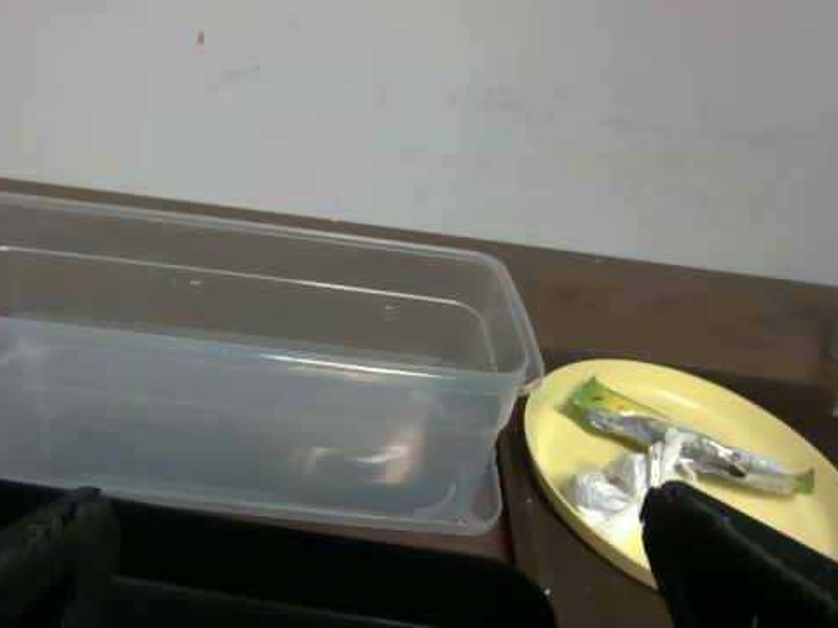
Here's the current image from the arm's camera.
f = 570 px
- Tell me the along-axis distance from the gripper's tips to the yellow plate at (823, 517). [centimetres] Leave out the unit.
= 16.0
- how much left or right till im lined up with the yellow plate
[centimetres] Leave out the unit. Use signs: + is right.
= 24.8
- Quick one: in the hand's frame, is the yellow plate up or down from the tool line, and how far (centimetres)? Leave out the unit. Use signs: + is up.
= -16.5
